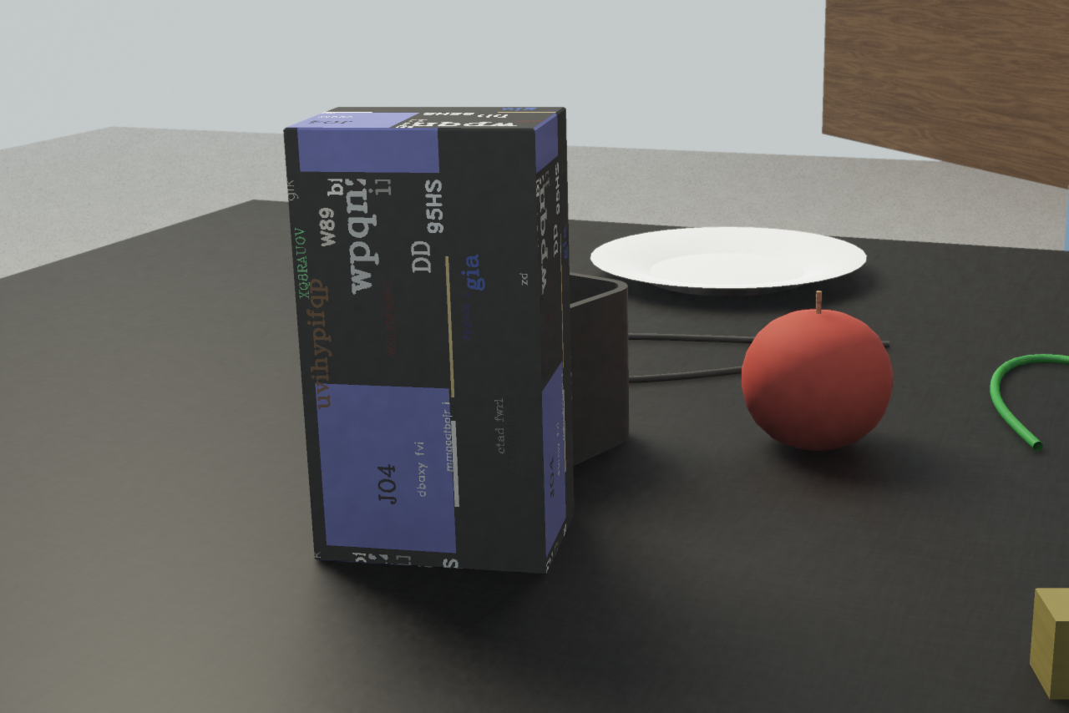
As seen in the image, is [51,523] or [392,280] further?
[51,523]

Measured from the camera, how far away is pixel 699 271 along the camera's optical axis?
1023mm

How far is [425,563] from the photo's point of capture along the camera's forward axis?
0.583 m

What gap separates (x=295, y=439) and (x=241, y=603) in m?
0.180

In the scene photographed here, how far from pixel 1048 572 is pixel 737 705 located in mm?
158

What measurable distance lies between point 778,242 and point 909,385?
0.304 metres

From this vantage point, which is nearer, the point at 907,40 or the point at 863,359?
the point at 863,359

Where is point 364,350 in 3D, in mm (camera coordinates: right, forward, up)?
(-63, 562, 2)

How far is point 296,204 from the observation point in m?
0.551

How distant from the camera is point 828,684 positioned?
48.9 cm

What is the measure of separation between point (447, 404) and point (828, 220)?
392.4 centimetres

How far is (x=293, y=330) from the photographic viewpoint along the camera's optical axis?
3.023ft

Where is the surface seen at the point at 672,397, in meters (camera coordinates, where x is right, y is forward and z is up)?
(0.071, 0.776, -0.021)

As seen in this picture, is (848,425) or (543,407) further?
(848,425)

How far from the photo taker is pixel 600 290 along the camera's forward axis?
71.4 cm

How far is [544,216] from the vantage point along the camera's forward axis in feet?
1.796

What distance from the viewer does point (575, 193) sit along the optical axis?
488.8 centimetres
